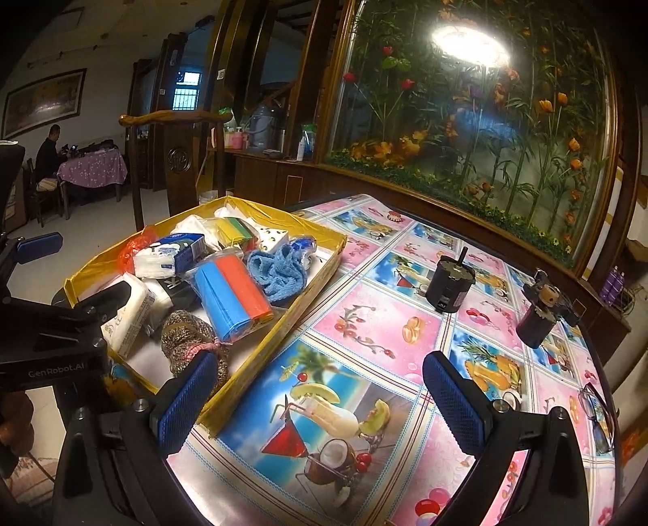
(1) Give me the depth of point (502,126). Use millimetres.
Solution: Depth: 889 millimeters.
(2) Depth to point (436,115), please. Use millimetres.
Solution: Depth: 1048 millimeters.
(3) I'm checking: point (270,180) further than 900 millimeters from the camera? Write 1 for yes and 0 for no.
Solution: 1
